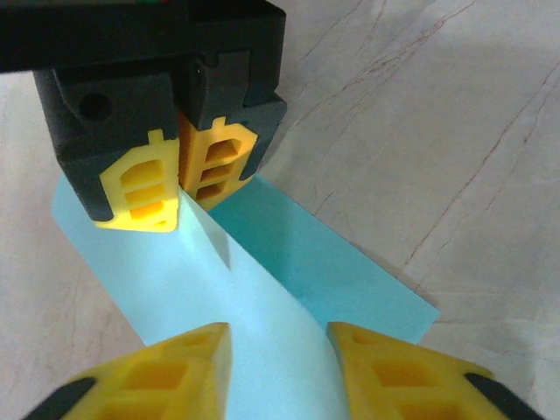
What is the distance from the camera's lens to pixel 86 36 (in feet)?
0.183

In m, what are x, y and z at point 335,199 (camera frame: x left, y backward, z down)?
(-0.023, -0.132, -0.004)

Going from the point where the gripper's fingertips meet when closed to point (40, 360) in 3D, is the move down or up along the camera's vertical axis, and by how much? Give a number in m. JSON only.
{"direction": "down", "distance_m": 0.061}

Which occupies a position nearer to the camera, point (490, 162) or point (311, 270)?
point (490, 162)

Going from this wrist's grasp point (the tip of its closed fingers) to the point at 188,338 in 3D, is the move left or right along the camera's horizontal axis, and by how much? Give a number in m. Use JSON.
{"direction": "left", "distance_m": 0.021}

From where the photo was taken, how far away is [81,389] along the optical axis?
6.0 cm

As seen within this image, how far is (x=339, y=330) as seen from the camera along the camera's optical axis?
83 mm

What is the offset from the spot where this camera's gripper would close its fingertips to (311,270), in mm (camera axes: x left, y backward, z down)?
(-13, -40, -12)

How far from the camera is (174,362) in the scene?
0.231 ft

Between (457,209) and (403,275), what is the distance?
28 mm

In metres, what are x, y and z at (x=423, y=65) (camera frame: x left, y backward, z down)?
(-0.053, -0.123, -0.053)

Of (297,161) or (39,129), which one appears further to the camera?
(39,129)

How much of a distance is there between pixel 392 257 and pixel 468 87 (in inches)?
2.47

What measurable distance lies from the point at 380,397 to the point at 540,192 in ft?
0.273

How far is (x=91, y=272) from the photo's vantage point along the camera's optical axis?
0.668 feet

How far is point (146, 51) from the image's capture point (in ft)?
0.209

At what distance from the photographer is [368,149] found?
129mm

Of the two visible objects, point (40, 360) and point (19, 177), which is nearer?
point (40, 360)

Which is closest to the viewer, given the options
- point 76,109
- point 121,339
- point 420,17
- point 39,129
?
point 76,109

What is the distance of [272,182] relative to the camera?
148 millimetres

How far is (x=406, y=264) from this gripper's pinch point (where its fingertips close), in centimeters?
5.2

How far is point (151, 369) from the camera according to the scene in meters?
0.071

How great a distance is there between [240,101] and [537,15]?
9.9 cm

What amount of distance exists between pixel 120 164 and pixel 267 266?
0.255ft

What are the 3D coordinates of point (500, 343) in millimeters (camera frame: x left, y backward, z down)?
(-66, -100, 39)

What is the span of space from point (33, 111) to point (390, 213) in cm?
28.8

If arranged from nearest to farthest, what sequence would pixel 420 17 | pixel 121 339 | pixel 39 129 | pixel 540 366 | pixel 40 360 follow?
pixel 540 366
pixel 420 17
pixel 121 339
pixel 40 360
pixel 39 129
